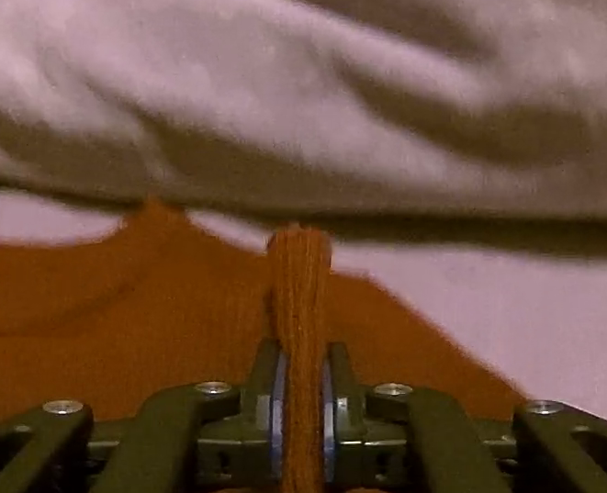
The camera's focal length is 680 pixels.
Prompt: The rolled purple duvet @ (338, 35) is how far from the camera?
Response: about 12.3 in

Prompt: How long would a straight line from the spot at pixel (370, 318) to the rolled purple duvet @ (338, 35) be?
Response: about 5.5 in

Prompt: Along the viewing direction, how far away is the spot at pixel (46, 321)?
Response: about 11.1 in

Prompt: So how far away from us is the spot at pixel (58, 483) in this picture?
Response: about 3.0 in

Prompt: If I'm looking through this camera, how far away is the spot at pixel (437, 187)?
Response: about 12.1 in

